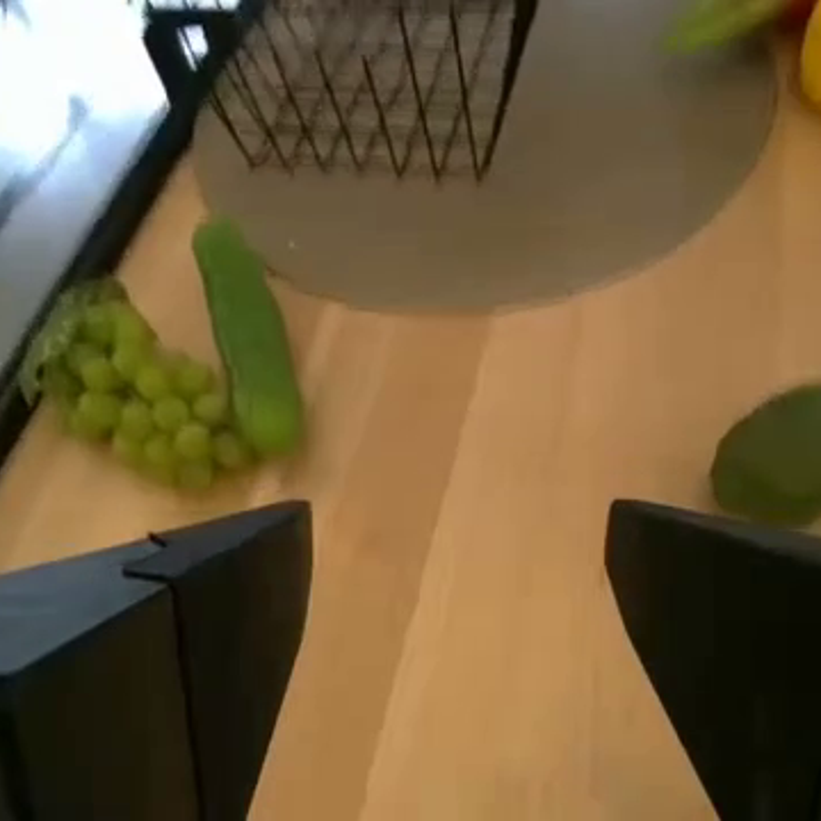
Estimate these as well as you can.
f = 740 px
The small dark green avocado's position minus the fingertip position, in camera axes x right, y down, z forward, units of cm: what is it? (15.7, -0.8, 18.5)
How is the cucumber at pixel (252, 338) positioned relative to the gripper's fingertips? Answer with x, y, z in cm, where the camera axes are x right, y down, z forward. (-8.2, -5.9, 26.9)
